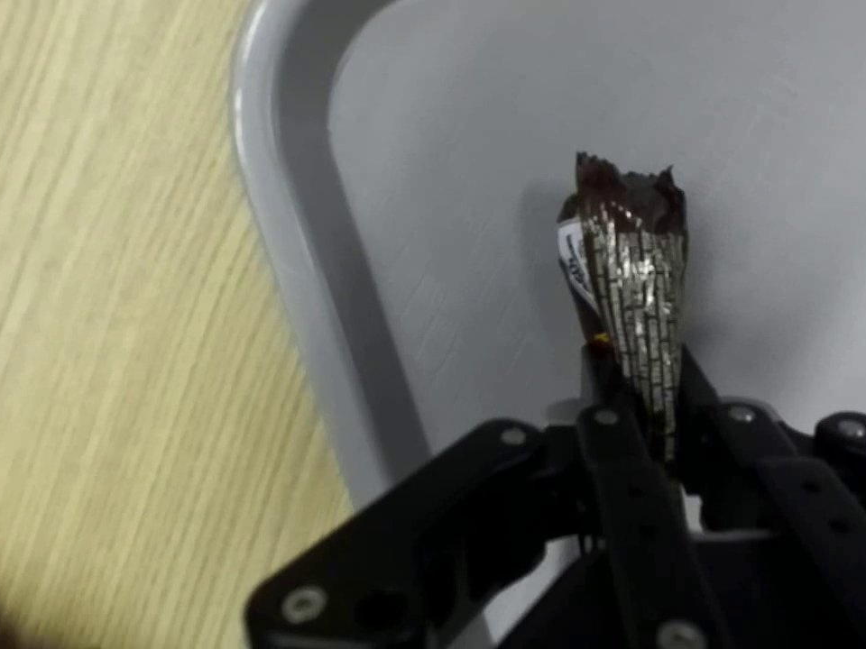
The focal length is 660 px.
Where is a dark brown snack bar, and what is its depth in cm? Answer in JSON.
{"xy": [621, 214], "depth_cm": 13.9}
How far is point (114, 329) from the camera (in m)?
0.18
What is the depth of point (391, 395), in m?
0.17
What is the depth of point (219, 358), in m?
0.18
